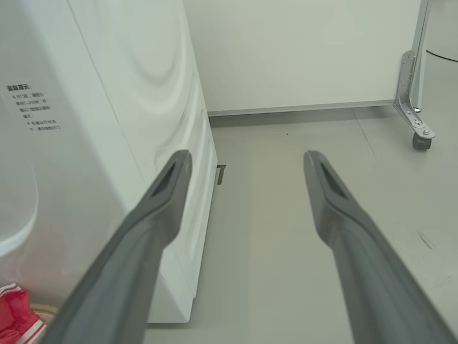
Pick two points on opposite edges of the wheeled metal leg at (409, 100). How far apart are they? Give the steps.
True size ≈ 26.1 cm
Edges: (401, 64), (421, 150)
Size in pixels = sqrt((421 - 401)^2 + (150 - 64)^2) = 88 px
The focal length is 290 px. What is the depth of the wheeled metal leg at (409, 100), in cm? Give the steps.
Depth = focal length * true size / size in pixels = 290 * 26.1 / 88 = 86.0 cm
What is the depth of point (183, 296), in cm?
47.7
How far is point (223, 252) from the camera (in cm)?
64.0
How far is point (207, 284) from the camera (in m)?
0.58
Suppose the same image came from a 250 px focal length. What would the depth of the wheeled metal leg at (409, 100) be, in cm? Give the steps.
Depth = focal length * true size / size in pixels = 250 * 26.1 / 88 = 74.1 cm
